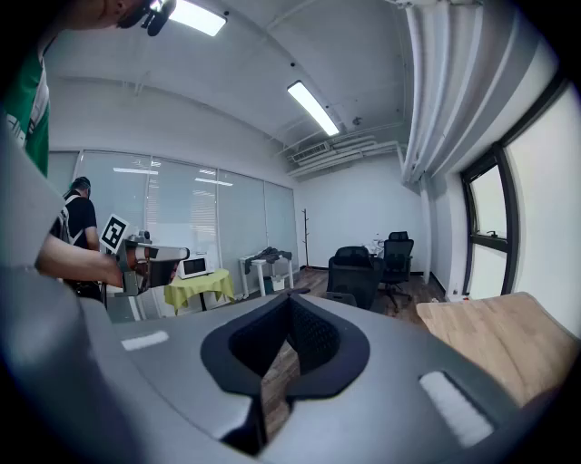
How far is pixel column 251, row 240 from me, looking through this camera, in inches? 104.0 inches
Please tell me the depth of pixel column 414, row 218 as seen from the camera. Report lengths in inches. 85.6 inches
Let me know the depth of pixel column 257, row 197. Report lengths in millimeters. 2819 millimeters
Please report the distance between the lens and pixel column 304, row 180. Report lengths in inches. 151.8 inches
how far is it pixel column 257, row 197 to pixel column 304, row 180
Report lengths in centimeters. 167.5 centimeters
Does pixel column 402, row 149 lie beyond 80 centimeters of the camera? yes
